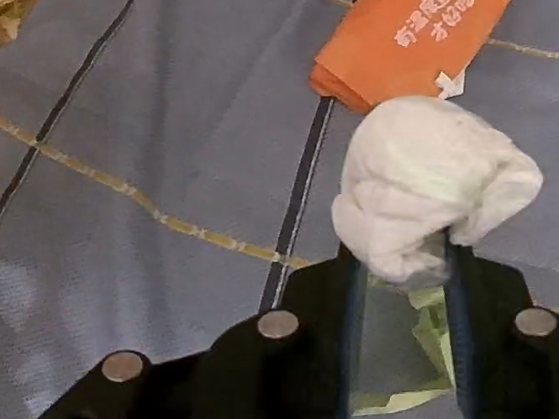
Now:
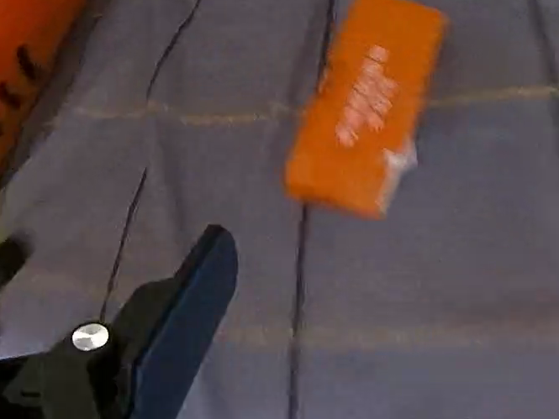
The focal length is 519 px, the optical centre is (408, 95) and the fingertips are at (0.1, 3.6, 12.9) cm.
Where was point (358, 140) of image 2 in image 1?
[415, 45]
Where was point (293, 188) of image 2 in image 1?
[320, 74]
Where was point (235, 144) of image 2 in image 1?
[253, 9]
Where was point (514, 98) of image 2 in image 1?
out of view
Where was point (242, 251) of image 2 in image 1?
[236, 127]
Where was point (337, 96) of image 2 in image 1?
out of view
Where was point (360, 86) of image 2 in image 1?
out of view
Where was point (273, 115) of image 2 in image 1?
out of view
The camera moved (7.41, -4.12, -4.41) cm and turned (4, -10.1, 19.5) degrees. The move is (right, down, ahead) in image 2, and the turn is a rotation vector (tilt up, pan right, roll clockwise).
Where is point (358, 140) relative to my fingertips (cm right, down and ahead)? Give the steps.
Same point in image 1: (415, 45)
Lens distortion: small
With the camera's turn undone = (415, 45) rotated by (-4, 10.1, -19.5) degrees = (494, 65)
Shift in x = 494 - 358 = 136 px
Pixels from centre = 494 - 408 = 86 px
Depth = (focal length * move right - pixels from centre * move ahead) / shift = (519 * 7.41 - 86 * (-4.41)) / 136 = (3845.79 - (-379.26)) / 136 = 4225.05 / 136 = 31.1 cm
Right of the camera = (x - centre x) * depth / focal length = (358 - 408) * 31.1 / 519 = -3.0 cm
Down from the camera = (y - centre y) * depth / focal length = (140 - 95) * 31.1 / 519 = 2.7 cm
Offset = (right, down, depth) - fingertips = (-3.0, 2.7, 31.1) - (0.1, 3.6, 12.9) = (-3.1, -0.9, 18.2) cm
Is that point where the fingertips would close? no
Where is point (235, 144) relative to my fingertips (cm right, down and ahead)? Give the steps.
Same point in image 1: (253, 9)
Lens distortion: small
With the camera's turn undone = (253, 9) rotated by (-4, 10.1, -19.5) degrees = (335, 87)
Shift in x = 335 - 235 = 100 px
Pixels from centre = 335 - 408 = -73 px
Depth = (focal length * move right - pixels from centre * move ahead) / shift = (519 * 7.41 - (-73) * (-4.41)) / 100 = (3845.79 - 321.93) / 100 = 3523.86 / 100 = 35.2 cm
Right of the camera: about -12.3 cm
Down from the camera: about 3.5 cm
Offset = (right, down, depth) - fingertips = (-12.3, 3.5, 35.2) - (0.1, 3.6, 12.9) = (-12.4, -0.1, 22.3) cm
Is that point where the fingertips would close? no
